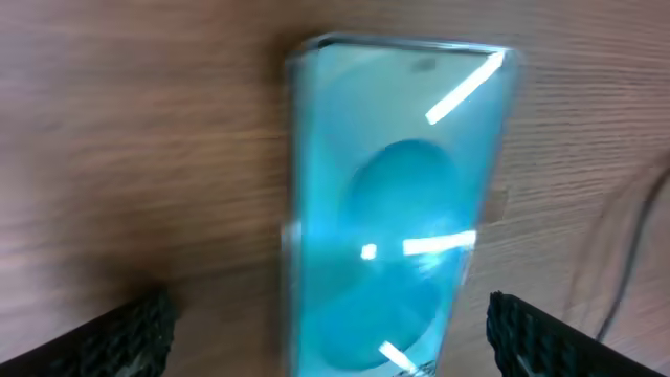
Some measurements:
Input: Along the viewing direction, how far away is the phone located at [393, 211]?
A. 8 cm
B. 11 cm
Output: B. 11 cm
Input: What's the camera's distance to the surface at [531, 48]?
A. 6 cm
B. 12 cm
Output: B. 12 cm
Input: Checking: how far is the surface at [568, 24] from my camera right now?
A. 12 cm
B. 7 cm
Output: A. 12 cm
